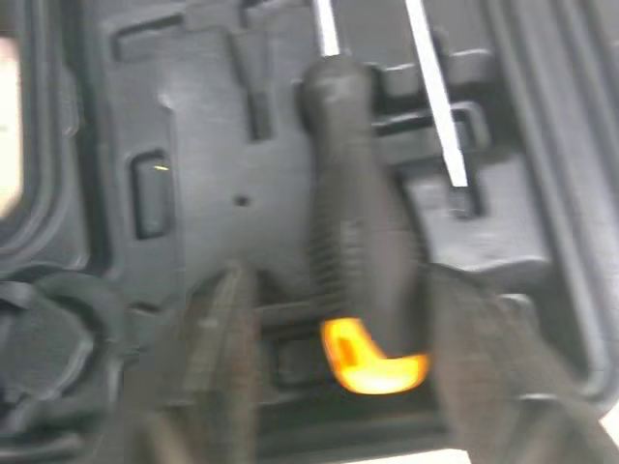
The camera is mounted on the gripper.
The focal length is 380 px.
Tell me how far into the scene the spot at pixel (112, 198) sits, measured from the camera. 12.0 cm.
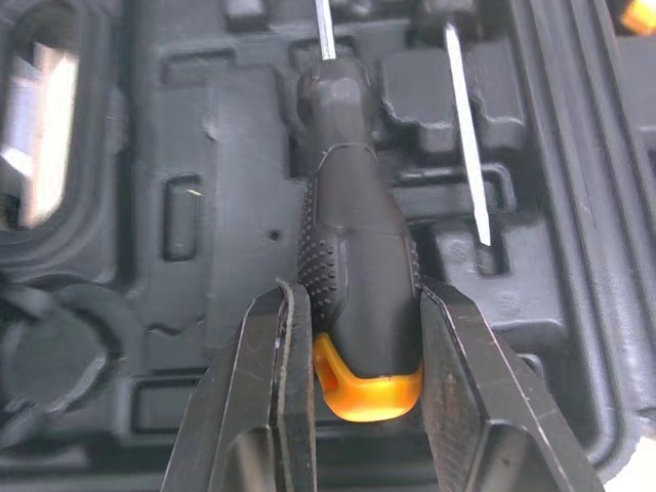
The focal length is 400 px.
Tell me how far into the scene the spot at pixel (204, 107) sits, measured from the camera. 13.9 cm.
